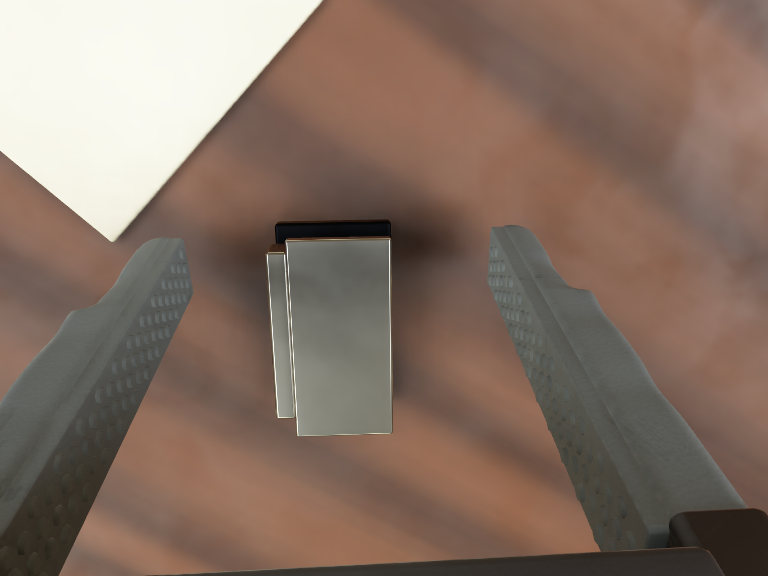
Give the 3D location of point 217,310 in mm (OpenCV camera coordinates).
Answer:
(-51, 7, 190)

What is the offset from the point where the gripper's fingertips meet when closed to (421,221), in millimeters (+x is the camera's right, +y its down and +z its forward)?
(23, -12, 17)

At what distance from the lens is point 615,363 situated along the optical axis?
10.7cm

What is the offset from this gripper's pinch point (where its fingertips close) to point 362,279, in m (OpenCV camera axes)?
(0.006, 0.005, -0.003)

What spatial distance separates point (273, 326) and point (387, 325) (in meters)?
0.03

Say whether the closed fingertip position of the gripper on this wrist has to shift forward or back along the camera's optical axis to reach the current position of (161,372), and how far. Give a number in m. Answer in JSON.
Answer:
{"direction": "forward", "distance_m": 0.027}

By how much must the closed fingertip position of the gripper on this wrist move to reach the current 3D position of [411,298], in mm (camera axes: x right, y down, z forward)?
(21, 11, 24)

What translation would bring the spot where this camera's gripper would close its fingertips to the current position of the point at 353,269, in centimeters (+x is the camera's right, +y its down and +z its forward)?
(0.4, 0.3, -0.4)

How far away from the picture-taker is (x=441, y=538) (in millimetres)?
217

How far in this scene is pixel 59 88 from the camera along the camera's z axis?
0.17 m

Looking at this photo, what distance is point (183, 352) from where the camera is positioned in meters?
0.19

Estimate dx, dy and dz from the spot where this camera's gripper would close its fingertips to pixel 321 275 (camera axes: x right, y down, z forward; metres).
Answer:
(-0.005, 0.004, -0.004)

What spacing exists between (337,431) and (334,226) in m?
0.06

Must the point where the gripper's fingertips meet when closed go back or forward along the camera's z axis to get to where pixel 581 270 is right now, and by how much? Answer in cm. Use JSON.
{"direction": "forward", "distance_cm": 2.4}

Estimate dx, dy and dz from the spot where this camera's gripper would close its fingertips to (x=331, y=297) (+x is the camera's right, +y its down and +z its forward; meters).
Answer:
(-0.002, 0.010, -0.002)

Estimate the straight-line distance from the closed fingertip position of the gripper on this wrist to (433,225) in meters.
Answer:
0.03

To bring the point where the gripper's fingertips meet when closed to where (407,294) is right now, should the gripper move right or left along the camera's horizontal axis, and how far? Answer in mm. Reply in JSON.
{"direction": "right", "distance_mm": 19}

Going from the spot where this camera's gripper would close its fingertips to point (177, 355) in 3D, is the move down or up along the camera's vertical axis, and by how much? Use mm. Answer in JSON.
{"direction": "down", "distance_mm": 29}

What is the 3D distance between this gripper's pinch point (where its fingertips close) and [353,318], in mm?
16

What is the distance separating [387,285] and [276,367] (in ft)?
0.13
